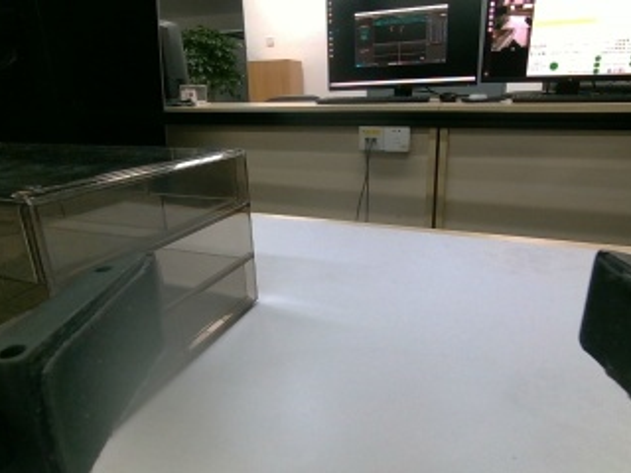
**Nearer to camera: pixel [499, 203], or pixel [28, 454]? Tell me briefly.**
Pixel [28, 454], I think.

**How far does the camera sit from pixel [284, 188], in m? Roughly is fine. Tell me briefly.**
About 1.5 m.

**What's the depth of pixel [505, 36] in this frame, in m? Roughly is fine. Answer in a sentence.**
The camera is 1.3 m from pixel [505, 36].

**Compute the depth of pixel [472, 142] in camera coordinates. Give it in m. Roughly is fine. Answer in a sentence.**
It's 1.2 m away.

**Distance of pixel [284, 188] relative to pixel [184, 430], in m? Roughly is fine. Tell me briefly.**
Just about 1.3 m.

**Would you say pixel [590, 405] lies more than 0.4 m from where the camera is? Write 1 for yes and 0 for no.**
0

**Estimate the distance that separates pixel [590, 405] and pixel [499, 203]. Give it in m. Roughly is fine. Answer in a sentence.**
They're about 1.1 m apart.

